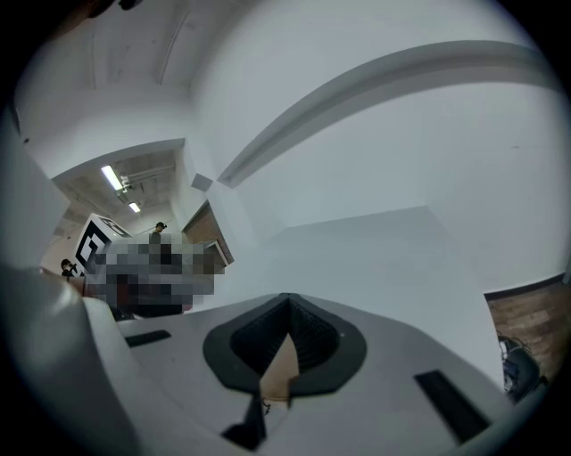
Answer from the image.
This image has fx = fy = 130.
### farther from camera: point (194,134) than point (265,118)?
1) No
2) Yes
2

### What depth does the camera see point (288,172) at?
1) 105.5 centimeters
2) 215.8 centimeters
1

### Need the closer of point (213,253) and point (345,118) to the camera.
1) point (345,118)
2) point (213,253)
1

